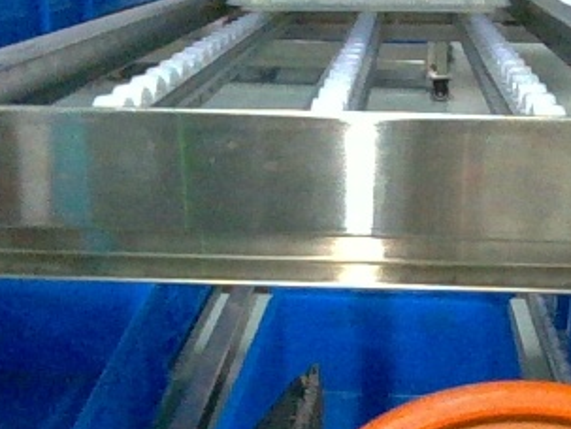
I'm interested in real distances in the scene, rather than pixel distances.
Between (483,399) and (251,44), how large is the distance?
2.772 feet

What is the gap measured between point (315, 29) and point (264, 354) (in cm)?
42.3

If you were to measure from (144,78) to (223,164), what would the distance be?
0.780 ft

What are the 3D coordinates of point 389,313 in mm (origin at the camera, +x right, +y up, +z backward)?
(141, -134, -1017)

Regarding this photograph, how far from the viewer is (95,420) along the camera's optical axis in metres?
0.81

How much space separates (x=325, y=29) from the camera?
0.99 metres

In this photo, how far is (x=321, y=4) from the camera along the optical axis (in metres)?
1.01

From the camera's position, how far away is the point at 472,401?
6.5 cm

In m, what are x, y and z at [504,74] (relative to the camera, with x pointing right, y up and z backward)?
(0.187, 0.120, -0.632)

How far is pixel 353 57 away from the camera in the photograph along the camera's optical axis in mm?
693

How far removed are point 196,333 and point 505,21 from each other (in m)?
0.68

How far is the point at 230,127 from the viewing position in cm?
39.3

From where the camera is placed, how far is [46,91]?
23.46 inches

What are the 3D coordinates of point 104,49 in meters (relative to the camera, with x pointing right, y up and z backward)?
(-0.161, 0.149, -0.711)

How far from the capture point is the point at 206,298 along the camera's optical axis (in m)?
1.36

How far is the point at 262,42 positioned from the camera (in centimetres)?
92.4

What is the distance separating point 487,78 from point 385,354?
503mm
